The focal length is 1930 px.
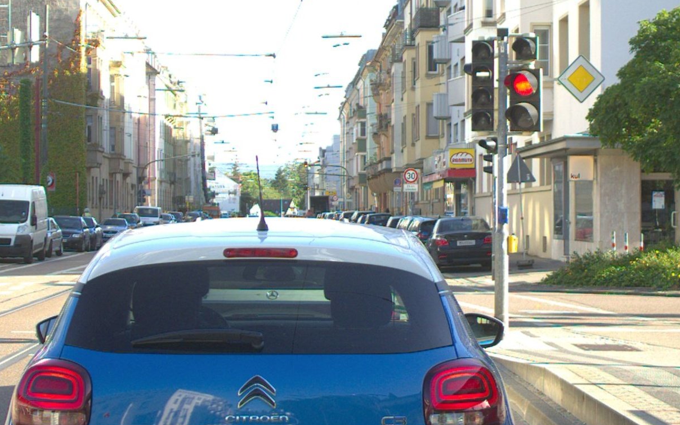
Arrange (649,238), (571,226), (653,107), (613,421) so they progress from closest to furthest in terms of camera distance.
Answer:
(613,421)
(653,107)
(649,238)
(571,226)

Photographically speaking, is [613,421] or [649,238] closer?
[613,421]

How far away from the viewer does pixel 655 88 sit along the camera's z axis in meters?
39.1

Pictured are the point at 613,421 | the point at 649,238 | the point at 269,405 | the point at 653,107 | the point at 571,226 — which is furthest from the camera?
the point at 571,226

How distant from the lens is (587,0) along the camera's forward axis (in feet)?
176

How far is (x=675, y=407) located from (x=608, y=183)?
3755cm

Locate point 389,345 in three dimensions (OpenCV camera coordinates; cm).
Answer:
(15, 41, 603)

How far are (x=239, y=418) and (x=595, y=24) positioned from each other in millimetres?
46916

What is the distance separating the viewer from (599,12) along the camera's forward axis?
51831 millimetres

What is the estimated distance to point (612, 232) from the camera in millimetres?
49135

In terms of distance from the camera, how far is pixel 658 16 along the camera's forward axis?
48.3 metres

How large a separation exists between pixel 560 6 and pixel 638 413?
4611 cm

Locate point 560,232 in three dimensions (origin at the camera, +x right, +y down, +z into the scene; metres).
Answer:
(6.76, 0.62, 59.22)

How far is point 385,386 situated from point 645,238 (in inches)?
1692

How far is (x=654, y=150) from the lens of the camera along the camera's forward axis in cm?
4039

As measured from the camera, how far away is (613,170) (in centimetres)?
4869

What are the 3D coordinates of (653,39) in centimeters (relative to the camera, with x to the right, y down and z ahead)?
(659, -362, 4071)

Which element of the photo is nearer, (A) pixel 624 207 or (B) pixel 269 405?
(B) pixel 269 405

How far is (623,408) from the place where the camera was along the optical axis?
1185 cm

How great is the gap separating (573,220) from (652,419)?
149ft

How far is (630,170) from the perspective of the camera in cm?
4825

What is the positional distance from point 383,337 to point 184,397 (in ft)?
2.11

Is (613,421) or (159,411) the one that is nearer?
(159,411)
